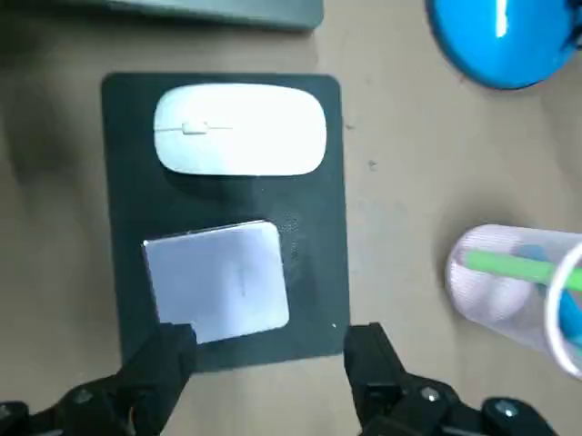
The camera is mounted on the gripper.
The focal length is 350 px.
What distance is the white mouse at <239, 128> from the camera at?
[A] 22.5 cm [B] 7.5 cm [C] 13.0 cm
A
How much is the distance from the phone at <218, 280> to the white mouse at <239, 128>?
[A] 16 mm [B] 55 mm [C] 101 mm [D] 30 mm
C
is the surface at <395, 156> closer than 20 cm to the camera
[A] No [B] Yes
A
